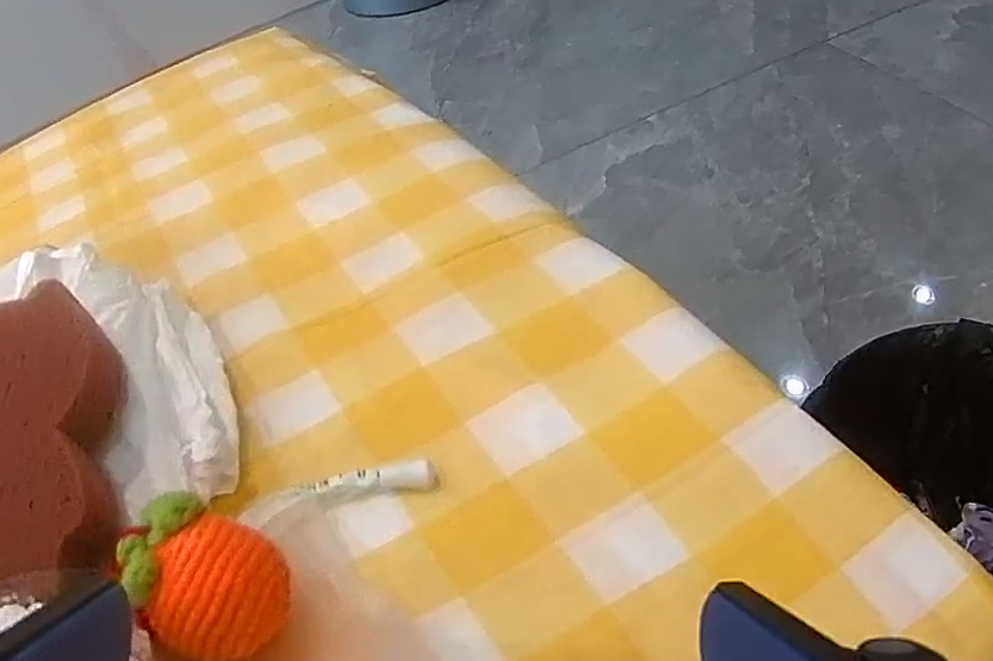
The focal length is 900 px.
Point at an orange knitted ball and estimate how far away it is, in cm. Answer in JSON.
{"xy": [224, 591], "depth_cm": 22.4}
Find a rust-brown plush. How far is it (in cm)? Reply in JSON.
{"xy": [12, 392], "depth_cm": 26.3}
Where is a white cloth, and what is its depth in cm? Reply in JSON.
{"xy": [178, 435], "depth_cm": 28.4}
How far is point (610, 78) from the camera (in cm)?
126.2
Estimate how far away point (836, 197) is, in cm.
97.1
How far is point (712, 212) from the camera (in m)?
0.993
